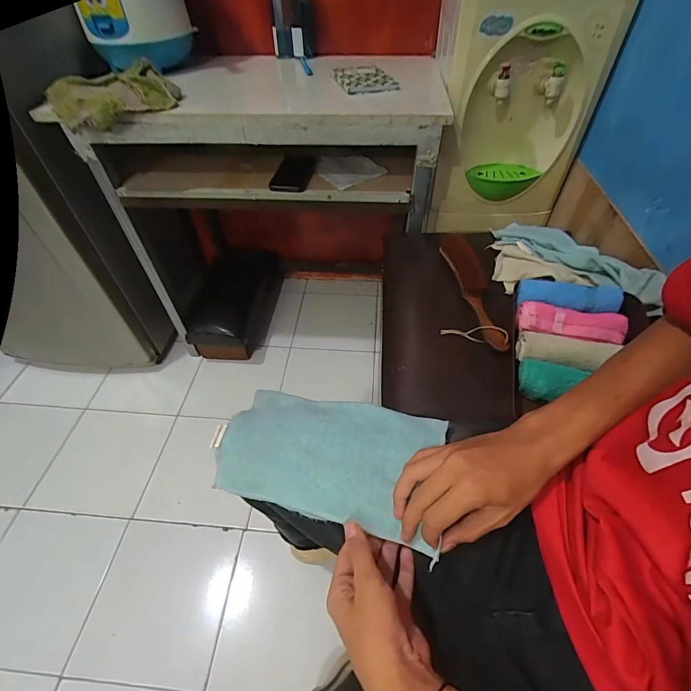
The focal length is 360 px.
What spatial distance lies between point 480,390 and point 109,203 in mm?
909

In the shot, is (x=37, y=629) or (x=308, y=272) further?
(x=308, y=272)

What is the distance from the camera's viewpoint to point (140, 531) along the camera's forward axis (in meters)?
0.93

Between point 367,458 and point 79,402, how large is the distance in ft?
3.91

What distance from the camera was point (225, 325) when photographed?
2120 mm

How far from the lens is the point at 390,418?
40.2 centimetres

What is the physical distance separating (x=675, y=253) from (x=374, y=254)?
1.10 meters

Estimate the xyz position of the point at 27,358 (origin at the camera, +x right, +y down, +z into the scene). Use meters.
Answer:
(-1.083, 0.045, 1.231)

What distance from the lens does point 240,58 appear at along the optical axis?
99.3 cm

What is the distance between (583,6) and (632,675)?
3.215 ft

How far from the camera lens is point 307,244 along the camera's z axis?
58.24 inches

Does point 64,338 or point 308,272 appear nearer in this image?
point 64,338

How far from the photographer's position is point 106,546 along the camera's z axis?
911mm

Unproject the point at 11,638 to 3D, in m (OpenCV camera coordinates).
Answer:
(-0.733, 0.643, 0.793)

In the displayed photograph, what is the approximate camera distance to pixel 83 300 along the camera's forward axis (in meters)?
1.04

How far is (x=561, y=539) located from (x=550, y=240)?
55.4cm

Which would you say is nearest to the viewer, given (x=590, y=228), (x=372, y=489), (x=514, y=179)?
(x=372, y=489)

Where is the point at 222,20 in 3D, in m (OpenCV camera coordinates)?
(-0.306, -0.811, 0.901)

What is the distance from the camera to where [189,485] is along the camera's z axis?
98.6 cm

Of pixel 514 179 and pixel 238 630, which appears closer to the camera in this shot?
pixel 238 630

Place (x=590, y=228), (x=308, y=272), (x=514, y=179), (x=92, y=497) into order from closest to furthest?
(x=590, y=228) < (x=514, y=179) < (x=92, y=497) < (x=308, y=272)

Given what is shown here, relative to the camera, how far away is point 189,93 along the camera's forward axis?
923 millimetres

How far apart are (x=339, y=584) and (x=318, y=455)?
0.12 m
